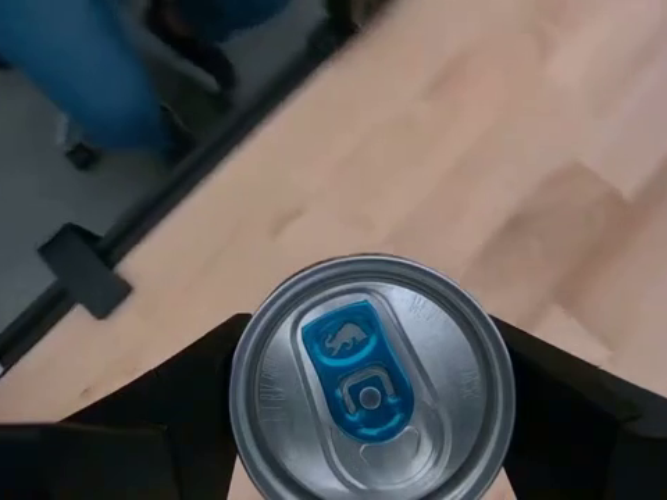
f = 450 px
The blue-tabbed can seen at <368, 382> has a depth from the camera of three inches.
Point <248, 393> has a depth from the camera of three inches.
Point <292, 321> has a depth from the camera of three inches.
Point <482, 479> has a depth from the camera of three inches.
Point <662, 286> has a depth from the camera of ten inches.
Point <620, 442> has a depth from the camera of two inches.
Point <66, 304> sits ten inches from the camera.
